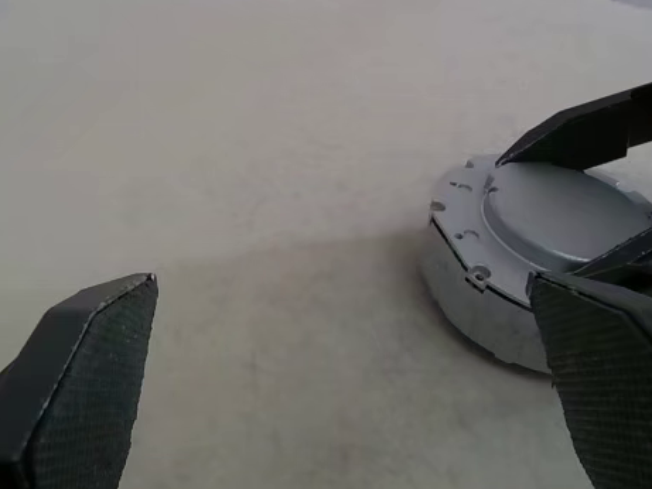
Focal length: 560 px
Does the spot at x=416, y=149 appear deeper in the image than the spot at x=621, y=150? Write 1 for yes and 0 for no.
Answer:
1
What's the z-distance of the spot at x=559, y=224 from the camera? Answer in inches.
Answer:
about 7.8 inches
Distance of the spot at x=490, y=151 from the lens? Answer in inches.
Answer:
about 12.0 inches
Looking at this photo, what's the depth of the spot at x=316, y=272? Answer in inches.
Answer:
about 8.7 inches
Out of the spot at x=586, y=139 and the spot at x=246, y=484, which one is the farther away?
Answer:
the spot at x=586, y=139
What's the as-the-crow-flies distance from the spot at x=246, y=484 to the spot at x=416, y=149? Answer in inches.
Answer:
about 7.8 inches
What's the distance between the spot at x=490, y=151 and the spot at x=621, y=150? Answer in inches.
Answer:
about 3.3 inches
